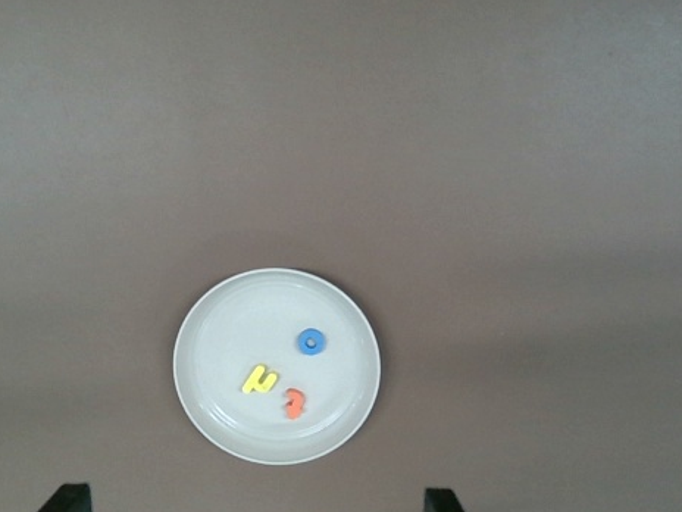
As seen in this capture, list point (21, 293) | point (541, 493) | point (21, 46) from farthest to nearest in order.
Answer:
point (541, 493)
point (21, 293)
point (21, 46)

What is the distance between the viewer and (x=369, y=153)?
0.53 meters

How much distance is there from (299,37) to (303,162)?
0.356 ft

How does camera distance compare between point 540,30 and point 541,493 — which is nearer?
point 540,30

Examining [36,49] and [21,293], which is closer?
[36,49]

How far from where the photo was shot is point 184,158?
0.53 m

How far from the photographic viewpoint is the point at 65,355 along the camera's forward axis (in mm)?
553

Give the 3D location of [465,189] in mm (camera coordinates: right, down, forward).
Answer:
(113, -61, 538)

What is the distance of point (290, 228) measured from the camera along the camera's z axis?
53.9 centimetres

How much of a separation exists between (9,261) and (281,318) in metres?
0.27

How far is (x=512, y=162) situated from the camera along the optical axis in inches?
21.09

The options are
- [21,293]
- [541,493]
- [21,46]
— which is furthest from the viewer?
[541,493]

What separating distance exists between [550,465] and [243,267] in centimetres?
37.1

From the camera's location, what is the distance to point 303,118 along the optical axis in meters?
0.53

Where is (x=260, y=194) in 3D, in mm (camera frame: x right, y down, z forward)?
(-76, -56, 534)

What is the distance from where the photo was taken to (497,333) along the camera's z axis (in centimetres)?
56.0

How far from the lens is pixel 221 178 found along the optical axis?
1.740ft

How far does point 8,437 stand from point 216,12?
0.48m

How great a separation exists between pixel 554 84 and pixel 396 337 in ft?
0.88

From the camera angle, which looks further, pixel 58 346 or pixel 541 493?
pixel 541 493

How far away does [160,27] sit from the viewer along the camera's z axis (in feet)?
1.67

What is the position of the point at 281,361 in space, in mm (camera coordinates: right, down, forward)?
(-59, 104, 554)

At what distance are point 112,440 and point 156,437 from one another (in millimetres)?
48
